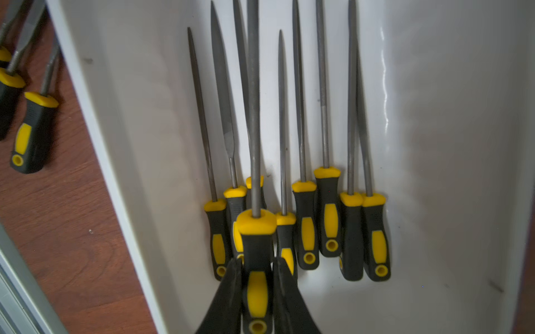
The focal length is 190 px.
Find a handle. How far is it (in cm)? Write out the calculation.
Position in the image: (376, 242)
Opposite edges: (372, 195), (378, 281)
Size in pixels = sqrt((378 - 372)**2 + (281 - 195)**2) = 86 px
Real size ~ 5.8 cm
Distance = focal length * real size / size in pixels = 190 * 5.8 / 86 = 12.8 cm
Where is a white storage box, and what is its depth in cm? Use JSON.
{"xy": [446, 54], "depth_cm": 8.5}
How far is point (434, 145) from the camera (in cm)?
10.0
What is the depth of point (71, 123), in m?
0.148
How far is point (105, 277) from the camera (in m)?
0.182
